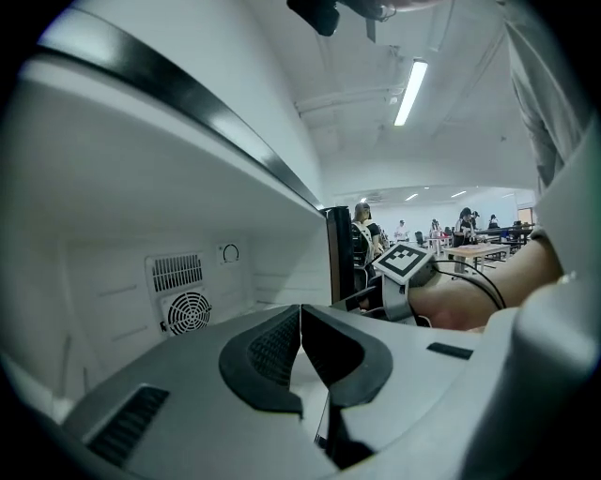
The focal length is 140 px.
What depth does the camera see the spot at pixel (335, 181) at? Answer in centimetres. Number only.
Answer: 292
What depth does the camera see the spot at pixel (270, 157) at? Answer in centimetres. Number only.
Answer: 8
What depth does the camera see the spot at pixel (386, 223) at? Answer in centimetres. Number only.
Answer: 412
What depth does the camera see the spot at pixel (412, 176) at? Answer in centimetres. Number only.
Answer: 244
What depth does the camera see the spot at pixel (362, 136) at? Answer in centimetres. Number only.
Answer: 232
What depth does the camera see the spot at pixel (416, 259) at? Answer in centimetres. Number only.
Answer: 16
